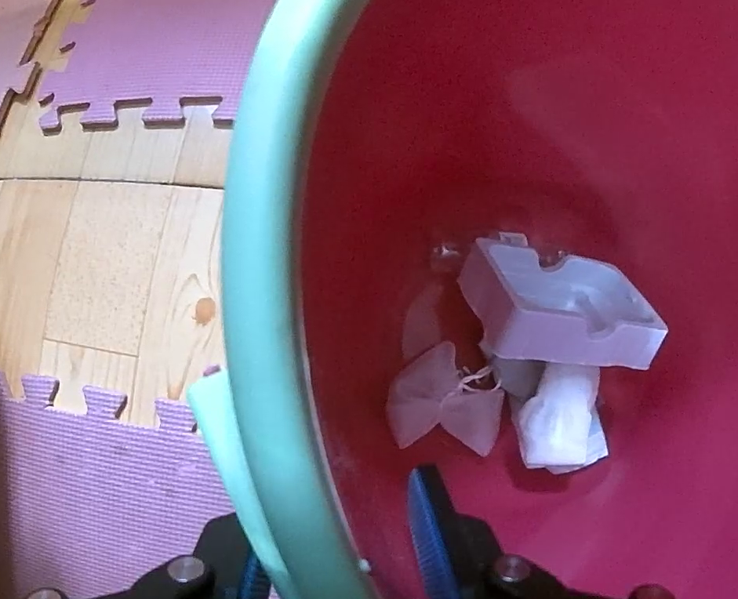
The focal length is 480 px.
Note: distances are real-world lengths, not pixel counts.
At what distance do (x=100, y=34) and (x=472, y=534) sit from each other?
1.500 ft

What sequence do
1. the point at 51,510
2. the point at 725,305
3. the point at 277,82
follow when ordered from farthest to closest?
the point at 51,510 > the point at 725,305 > the point at 277,82

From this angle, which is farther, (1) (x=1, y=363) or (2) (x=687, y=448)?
(1) (x=1, y=363)

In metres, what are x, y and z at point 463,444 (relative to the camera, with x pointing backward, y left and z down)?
(-0.282, -0.059, 0.088)

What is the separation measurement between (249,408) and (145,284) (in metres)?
0.28

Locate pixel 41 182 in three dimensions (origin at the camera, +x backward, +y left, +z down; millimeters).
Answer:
(-313, 258, -102)

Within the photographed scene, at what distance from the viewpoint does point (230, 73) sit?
13.02 inches

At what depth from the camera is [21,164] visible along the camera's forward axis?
1.031 feet

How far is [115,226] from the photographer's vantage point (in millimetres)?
312

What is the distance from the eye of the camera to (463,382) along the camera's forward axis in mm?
281

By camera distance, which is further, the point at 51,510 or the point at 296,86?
the point at 51,510

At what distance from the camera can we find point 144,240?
311 mm

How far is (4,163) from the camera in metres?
0.31

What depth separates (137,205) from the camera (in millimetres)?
315

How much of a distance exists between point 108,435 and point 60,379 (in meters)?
0.06

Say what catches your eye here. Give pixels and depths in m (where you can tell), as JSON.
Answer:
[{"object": "drawstring", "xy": [477, 378], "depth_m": 0.281}, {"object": "crumpled white wad", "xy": [562, 422], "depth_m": 0.247}, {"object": "pale grey moulded plastic tray", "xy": [566, 313]}, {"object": "red bin", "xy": [715, 172]}]

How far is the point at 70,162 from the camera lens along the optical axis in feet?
1.04

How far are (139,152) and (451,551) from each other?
0.34 meters
